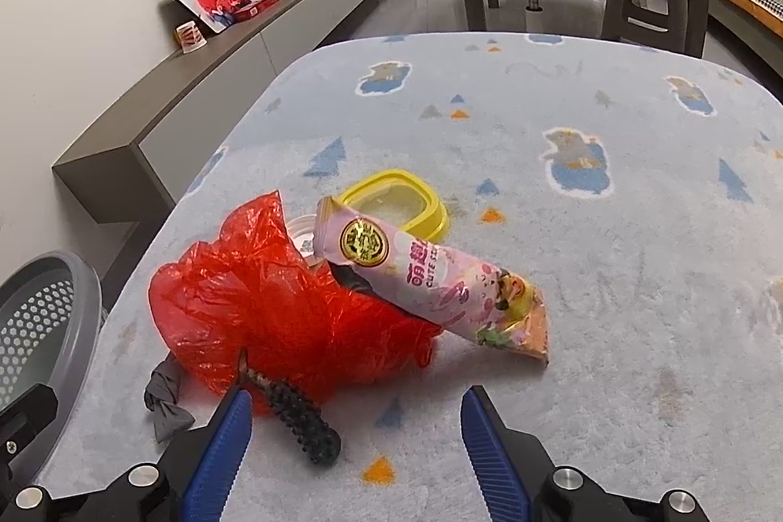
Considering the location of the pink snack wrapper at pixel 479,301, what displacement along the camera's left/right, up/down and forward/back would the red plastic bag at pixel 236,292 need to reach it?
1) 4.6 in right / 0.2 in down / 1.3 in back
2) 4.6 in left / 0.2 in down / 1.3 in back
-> 1
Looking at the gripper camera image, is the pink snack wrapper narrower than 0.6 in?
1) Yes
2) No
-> 2
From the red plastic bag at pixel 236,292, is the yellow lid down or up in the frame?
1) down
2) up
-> 2
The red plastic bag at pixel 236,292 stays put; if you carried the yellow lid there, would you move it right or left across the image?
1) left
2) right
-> 1
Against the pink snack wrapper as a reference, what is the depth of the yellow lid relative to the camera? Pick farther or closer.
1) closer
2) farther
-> 2
